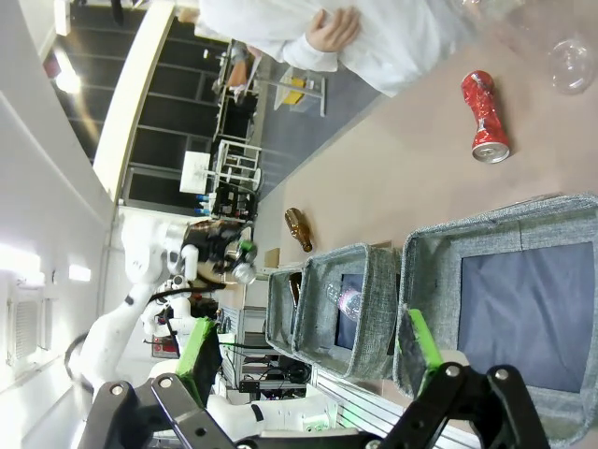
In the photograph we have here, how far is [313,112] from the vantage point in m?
3.375

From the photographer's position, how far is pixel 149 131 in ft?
16.635

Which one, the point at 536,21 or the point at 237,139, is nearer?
the point at 536,21

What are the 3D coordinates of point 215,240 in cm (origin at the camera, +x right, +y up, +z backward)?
(-21.0, -2.4, -83.7)

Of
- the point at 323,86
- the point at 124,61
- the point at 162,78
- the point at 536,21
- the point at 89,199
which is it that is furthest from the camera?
the point at 162,78

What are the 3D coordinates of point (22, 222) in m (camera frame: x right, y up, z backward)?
(-2.219, 0.073, -2.091)

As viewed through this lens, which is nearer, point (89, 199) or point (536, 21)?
point (536, 21)

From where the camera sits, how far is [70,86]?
11.491 feet

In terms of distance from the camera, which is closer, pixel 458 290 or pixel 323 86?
pixel 458 290

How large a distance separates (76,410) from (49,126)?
3.291 meters

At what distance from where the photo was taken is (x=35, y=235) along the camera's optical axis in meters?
2.341

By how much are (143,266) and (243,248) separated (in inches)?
10.40

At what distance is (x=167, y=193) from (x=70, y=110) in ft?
6.780

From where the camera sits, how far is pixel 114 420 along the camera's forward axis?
8.3 cm

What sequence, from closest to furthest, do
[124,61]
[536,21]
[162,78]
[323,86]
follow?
1. [536,21]
2. [323,86]
3. [124,61]
4. [162,78]

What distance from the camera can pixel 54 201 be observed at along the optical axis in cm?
269.6

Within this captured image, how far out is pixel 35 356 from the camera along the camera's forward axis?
2283 mm

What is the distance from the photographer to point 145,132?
16.570 ft

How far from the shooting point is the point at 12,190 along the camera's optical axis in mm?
1870

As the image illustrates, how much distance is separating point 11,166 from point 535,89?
2818 mm

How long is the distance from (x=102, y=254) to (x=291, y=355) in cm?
486.3

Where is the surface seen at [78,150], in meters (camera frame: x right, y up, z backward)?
(-2.389, 0.880, -3.086)

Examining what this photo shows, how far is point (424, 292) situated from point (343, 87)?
2.700 m
